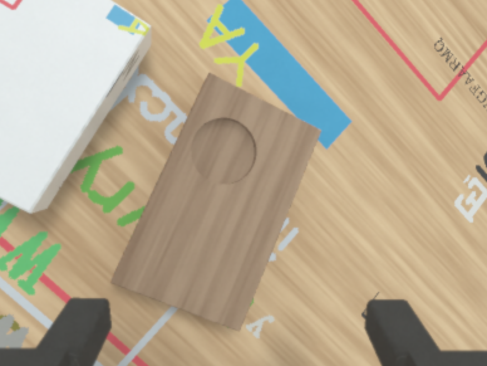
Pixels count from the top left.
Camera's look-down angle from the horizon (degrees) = 76
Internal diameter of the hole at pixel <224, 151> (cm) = 2.9
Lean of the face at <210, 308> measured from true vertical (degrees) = 90
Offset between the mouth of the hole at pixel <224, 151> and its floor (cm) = 0.4
